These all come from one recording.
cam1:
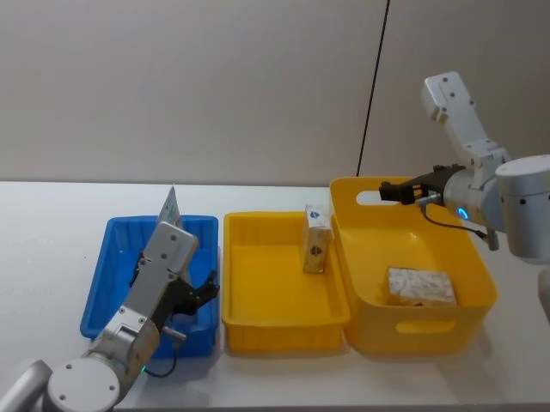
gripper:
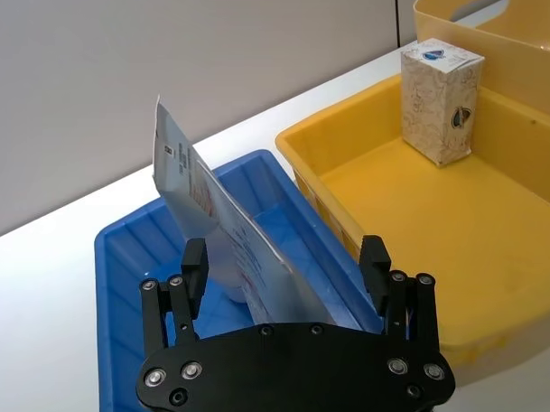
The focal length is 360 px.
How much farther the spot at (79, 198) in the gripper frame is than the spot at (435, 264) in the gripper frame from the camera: 20.1 cm.
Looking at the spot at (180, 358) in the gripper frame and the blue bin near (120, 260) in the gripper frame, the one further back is the blue bin near (120, 260) in the gripper frame.
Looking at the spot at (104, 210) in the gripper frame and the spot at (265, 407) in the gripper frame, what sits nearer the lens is the spot at (265, 407) in the gripper frame.
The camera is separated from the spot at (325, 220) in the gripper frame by 28.2 cm.
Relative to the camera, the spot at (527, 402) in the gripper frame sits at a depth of 21.4 cm.
